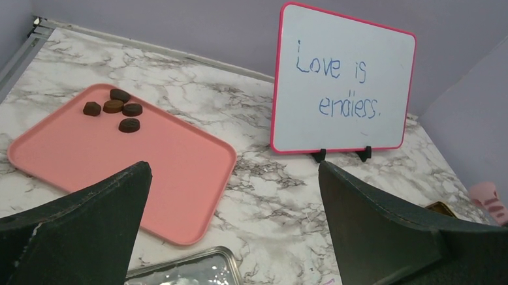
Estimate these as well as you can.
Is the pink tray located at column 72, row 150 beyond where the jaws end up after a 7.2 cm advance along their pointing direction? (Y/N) Y.
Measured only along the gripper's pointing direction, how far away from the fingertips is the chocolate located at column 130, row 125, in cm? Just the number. 24.8
